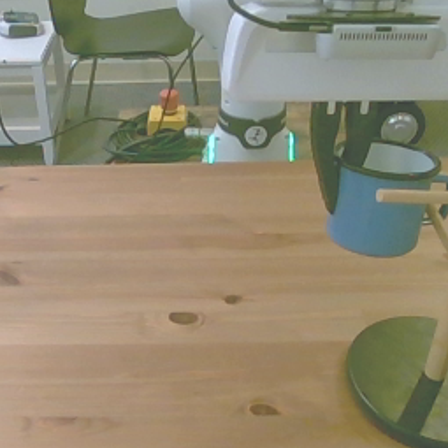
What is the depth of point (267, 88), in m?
0.544
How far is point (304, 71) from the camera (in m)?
0.540
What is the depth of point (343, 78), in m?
0.543
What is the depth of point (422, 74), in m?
0.544
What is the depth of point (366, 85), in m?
0.545
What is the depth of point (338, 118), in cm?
56.2
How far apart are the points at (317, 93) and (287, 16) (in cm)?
6.8
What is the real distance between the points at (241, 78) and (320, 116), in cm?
7.6
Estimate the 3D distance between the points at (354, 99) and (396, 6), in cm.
7.6
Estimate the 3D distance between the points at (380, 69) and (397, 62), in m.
0.014
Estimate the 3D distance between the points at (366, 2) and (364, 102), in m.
0.083
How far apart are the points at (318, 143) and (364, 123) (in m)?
0.039
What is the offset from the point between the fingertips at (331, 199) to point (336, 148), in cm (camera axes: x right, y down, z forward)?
-0.3, -4.2, -2.9
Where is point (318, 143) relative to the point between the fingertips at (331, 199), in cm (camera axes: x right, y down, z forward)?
-1.7, -4.6, -2.6
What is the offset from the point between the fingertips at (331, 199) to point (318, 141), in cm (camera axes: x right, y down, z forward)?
-1.7, -4.8, -2.7
